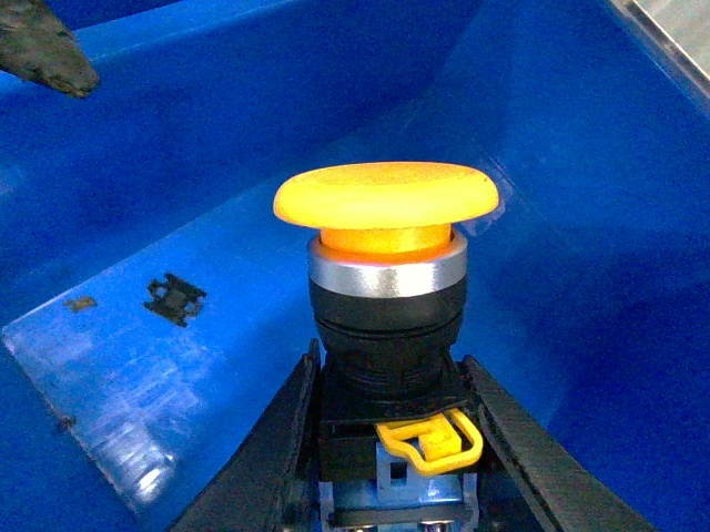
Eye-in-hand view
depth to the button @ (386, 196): 6.8 centimetres
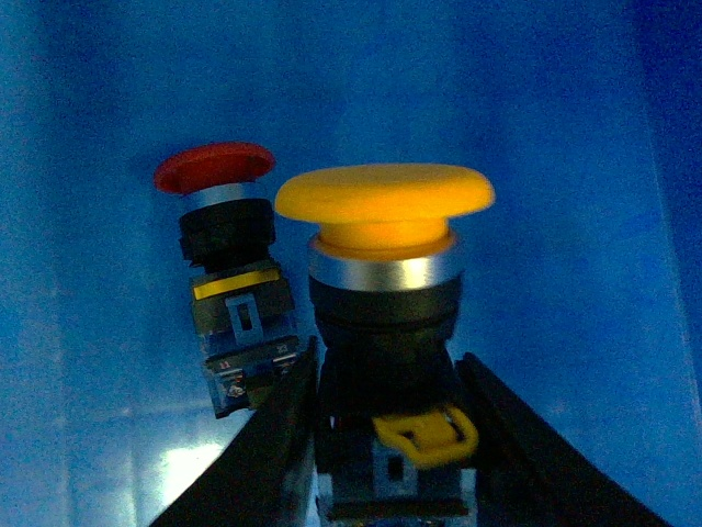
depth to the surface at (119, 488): 14.6 centimetres
